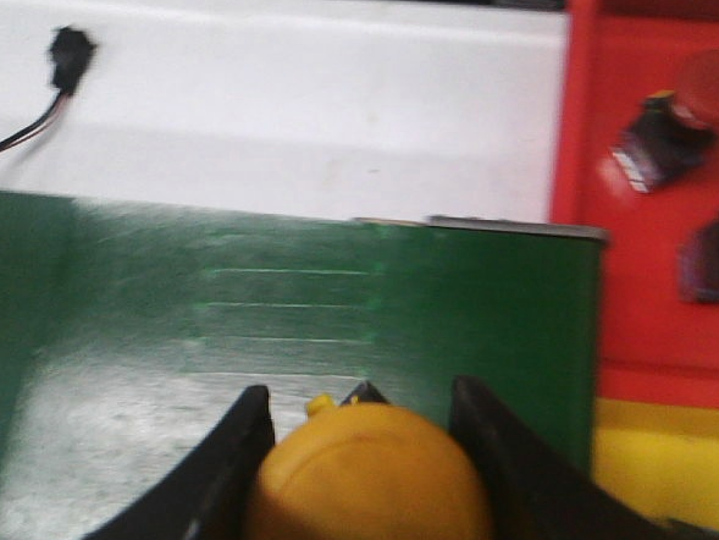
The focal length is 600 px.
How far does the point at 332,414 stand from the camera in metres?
0.10

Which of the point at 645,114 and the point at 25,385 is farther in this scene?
the point at 645,114

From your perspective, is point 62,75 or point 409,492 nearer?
point 409,492

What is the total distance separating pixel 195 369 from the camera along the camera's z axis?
250 mm

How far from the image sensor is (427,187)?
0.34 metres

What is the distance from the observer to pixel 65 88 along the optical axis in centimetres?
37.4

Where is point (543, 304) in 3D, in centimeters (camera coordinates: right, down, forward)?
(7.6, 1.4, 24.8)

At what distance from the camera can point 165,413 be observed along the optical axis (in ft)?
0.80

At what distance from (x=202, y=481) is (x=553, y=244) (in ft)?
0.68

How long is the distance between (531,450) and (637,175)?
284mm

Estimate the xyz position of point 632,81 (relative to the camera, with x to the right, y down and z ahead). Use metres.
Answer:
(0.161, -0.111, 0.356)

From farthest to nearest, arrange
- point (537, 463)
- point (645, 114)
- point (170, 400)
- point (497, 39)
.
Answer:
1. point (497, 39)
2. point (645, 114)
3. point (170, 400)
4. point (537, 463)

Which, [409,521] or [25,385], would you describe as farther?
[25,385]

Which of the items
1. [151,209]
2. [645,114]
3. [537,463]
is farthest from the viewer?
[645,114]

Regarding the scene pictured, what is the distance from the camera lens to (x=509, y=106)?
1.167ft

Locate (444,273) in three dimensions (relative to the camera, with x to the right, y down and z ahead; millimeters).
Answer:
(36, 1, 255)

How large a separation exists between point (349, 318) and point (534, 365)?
77 mm

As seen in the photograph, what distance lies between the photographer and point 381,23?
0.38m

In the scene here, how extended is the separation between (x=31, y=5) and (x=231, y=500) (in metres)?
0.43

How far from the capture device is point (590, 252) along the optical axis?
0.25 m

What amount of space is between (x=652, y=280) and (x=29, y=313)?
0.30m

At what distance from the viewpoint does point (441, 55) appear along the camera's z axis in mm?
368
